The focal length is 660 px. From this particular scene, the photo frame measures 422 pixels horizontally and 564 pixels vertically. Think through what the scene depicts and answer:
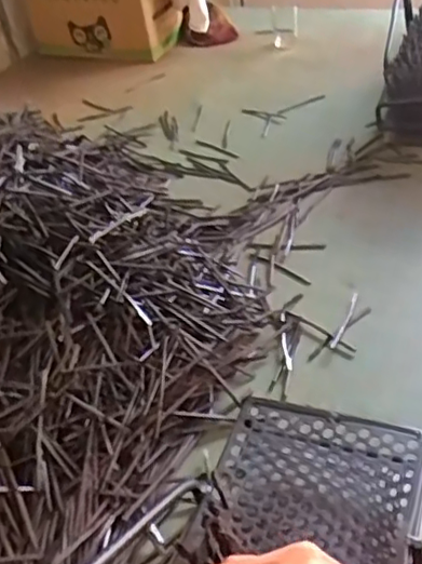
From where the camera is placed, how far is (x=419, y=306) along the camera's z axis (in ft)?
2.29

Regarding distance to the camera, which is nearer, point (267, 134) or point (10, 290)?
point (10, 290)

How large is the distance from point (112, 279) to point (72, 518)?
0.22 m

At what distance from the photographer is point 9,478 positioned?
56.7cm

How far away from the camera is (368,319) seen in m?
0.70

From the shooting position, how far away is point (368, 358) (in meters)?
0.66

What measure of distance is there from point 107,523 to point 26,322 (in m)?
0.21

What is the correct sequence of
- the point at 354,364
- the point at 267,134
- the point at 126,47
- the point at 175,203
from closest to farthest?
the point at 354,364 → the point at 175,203 → the point at 267,134 → the point at 126,47

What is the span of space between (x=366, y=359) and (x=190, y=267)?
0.695 feet

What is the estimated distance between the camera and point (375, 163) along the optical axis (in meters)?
0.95

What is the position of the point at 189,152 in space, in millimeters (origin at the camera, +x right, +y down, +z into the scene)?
(-34, -207, 1060)

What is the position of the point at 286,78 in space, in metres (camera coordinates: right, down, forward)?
(0.147, -0.396, 1.263)

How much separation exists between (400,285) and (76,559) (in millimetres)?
424

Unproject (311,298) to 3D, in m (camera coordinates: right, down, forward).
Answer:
(0.111, 0.018, 0.733)

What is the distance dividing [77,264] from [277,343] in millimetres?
216

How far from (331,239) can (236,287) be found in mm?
162

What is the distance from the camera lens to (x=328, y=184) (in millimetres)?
925

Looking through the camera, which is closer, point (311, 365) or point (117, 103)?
point (311, 365)

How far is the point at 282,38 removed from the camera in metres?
1.36

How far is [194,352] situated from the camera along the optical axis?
0.65m

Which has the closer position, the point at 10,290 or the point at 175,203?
the point at 10,290

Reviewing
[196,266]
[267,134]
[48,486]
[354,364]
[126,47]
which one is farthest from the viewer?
[126,47]

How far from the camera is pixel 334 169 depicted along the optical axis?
0.95 meters
